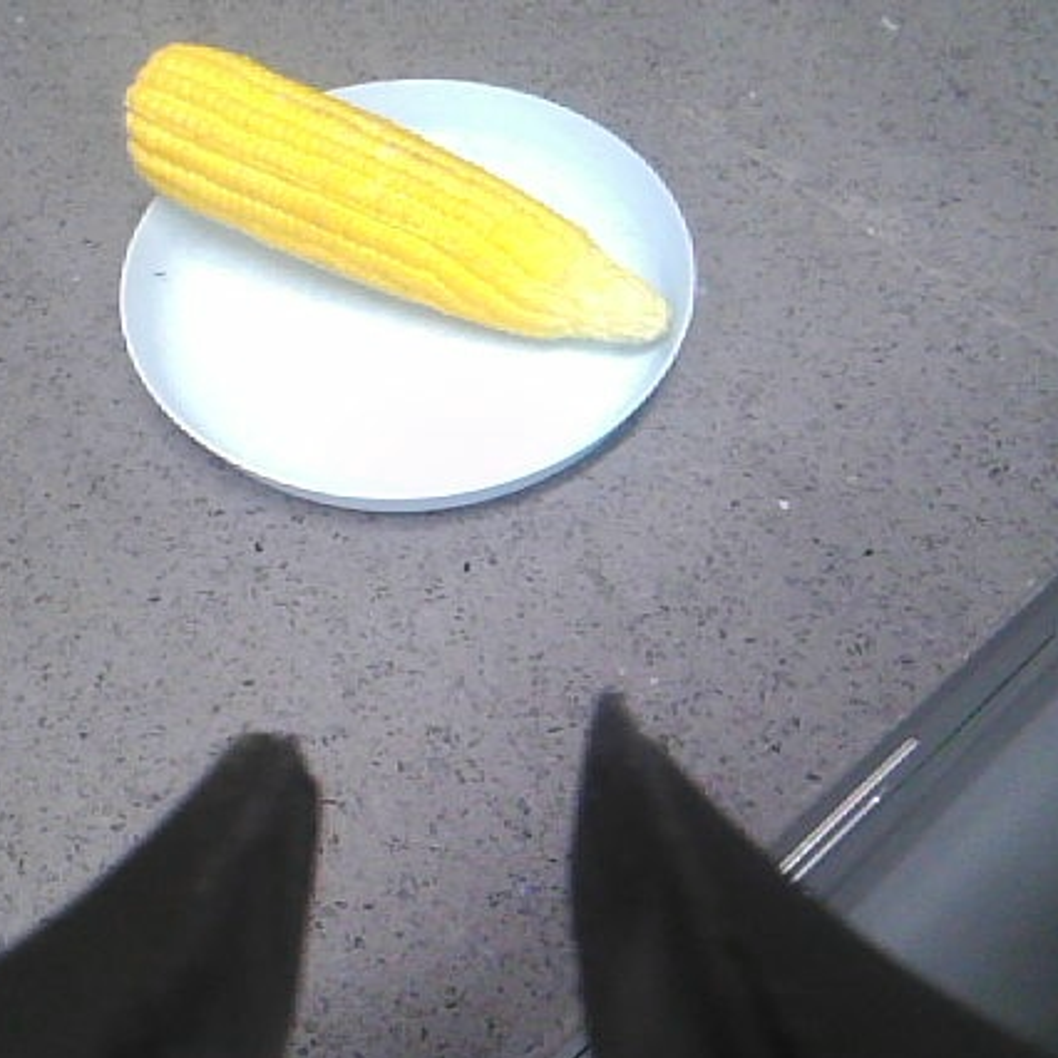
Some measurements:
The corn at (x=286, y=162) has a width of 4.6 centimeters.
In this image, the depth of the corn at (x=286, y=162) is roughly 37.0 centimeters.
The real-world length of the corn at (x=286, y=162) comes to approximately 18.2 centimeters.
